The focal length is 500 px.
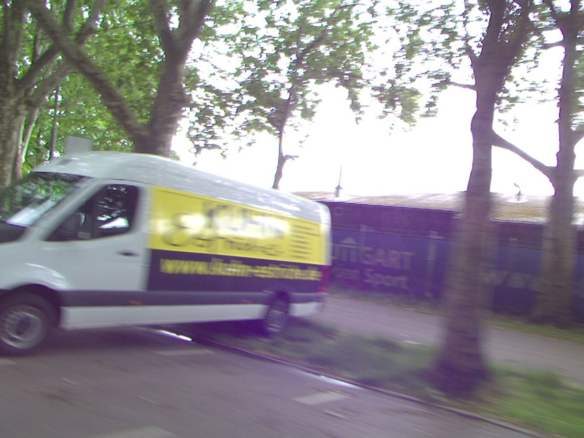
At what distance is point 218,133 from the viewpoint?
22.2 m

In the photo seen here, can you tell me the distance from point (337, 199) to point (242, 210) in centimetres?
1622

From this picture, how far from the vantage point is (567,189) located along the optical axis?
12.1 metres

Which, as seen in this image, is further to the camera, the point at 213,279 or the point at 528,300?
the point at 528,300

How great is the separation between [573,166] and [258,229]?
28.5 ft

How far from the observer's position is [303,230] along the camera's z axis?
9.72 meters

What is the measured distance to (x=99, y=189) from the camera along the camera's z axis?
257 inches

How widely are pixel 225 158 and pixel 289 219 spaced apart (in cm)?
1295

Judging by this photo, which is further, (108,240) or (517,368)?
(517,368)

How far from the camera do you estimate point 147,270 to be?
6.99 meters

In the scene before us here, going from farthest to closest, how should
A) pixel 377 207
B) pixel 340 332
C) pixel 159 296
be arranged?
pixel 377 207 → pixel 340 332 → pixel 159 296

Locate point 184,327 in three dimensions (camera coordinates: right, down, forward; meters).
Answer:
(-1.93, 1.91, 9.24)

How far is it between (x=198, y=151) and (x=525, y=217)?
13441 millimetres

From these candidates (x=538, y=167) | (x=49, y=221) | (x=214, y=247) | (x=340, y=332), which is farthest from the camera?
(x=538, y=167)

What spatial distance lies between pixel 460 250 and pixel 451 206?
1474 cm

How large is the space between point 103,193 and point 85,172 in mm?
415

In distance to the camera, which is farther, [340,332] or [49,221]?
[340,332]

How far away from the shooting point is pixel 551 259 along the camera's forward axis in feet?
39.4

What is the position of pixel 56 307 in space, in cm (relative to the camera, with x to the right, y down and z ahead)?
(-278, 103, 630)

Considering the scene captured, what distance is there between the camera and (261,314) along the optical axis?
880 centimetres

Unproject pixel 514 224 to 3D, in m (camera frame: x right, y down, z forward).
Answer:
(7.92, 0.16, 16.86)

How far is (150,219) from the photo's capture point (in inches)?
278

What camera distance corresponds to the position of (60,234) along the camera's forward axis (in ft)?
20.1
